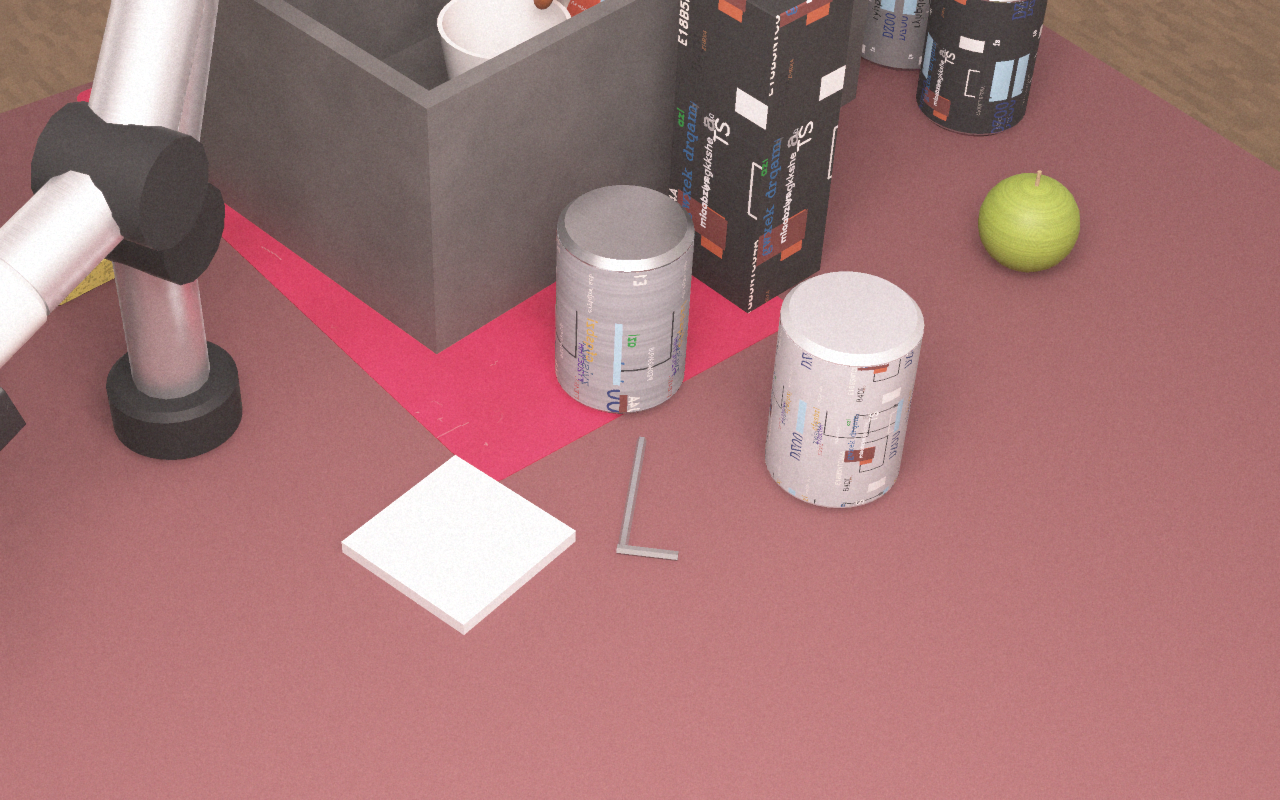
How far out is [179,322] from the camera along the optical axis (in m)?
1.060

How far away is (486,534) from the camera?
3.489 ft

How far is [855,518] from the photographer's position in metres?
1.093

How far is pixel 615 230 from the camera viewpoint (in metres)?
1.089

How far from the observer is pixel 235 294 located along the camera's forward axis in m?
1.210

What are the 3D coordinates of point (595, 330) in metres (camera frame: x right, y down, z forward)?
(-0.024, -0.037, 1.102)

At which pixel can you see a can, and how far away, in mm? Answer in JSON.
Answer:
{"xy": [842, 388], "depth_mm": 1035}

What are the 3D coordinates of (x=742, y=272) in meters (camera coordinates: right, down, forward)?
(0.060, -0.075, 1.198)

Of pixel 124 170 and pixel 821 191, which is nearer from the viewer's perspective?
pixel 124 170

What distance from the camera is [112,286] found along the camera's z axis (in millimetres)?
1211

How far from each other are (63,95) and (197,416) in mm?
370

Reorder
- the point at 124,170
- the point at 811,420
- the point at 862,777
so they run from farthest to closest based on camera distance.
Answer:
1. the point at 811,420
2. the point at 862,777
3. the point at 124,170

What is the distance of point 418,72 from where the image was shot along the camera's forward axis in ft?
4.533

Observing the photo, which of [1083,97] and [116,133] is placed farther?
[1083,97]

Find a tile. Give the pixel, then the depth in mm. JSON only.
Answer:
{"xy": [459, 543], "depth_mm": 1058}

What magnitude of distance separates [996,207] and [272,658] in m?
0.513

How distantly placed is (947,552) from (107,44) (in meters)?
0.494

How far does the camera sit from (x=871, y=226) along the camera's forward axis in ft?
4.205

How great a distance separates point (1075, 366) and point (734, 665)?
0.311m
